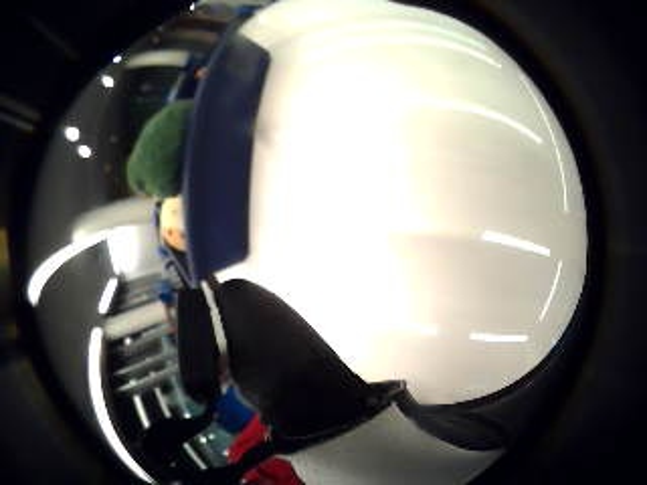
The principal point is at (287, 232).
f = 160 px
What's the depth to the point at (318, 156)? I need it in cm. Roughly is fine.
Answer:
About 15 cm from the camera.
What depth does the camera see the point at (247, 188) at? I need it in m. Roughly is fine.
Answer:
Close to 0.22 m.
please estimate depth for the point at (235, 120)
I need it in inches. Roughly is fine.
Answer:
The camera is 7 in from the point at (235, 120).
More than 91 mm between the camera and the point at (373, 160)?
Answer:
yes
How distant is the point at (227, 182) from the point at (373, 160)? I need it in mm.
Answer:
Approximately 166 mm.
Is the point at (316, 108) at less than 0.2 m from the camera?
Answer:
yes
